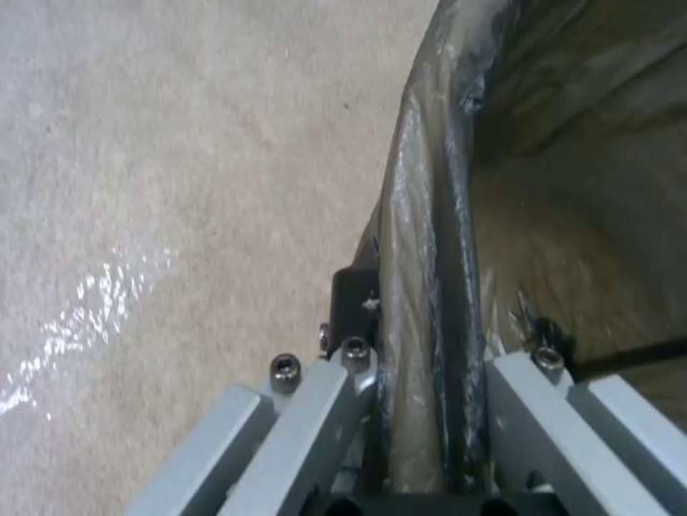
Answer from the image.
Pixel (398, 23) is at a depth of 40.0 centimeters.
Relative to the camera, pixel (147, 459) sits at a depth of 24.3 centimeters.
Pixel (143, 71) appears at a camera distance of 31.7 centimeters.
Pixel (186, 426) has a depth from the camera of 25.4 centimeters.
